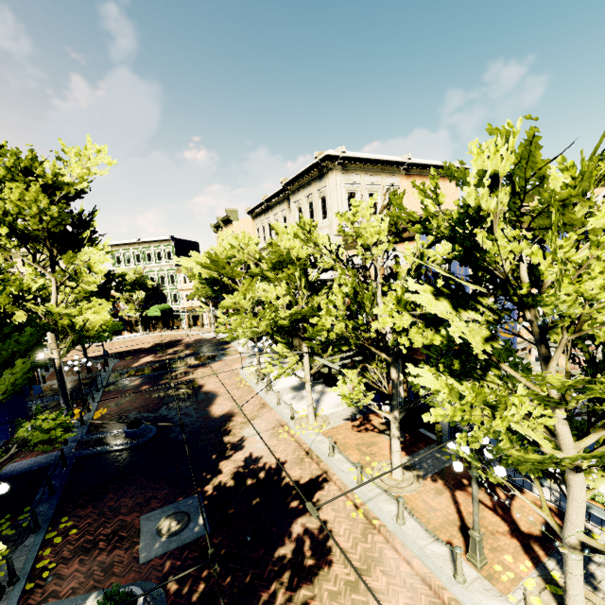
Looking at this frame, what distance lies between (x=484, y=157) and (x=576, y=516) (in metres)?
6.99

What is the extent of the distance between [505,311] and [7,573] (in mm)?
15303

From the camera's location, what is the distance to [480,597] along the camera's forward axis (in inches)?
283

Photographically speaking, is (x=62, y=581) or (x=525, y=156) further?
(x=62, y=581)

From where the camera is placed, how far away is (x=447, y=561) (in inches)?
319

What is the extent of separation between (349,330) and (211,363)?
20.8 meters

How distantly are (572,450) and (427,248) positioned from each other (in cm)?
502

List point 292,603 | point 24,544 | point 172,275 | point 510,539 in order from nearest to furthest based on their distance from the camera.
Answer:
point 292,603, point 510,539, point 24,544, point 172,275

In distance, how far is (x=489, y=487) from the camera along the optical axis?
10.5 meters

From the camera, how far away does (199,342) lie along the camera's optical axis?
123 feet

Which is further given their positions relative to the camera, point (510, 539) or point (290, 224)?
point (290, 224)

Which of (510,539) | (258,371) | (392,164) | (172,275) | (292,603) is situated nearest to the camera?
(292,603)

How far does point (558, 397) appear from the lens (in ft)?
18.0

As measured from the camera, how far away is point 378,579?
793 centimetres

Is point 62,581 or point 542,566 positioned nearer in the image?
point 542,566

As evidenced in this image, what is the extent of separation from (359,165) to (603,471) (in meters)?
16.8

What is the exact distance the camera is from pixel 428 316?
5.87 meters

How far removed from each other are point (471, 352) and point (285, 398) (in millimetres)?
14919

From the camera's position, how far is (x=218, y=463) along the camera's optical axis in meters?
13.4

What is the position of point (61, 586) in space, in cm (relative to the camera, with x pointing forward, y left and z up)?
(850, 676, -798)

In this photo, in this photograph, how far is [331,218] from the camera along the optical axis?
17828 millimetres

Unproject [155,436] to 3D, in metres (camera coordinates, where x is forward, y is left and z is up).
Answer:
(16.16, 7.85, -7.14)

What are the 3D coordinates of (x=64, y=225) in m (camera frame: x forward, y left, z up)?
(18.36, 14.43, 4.68)
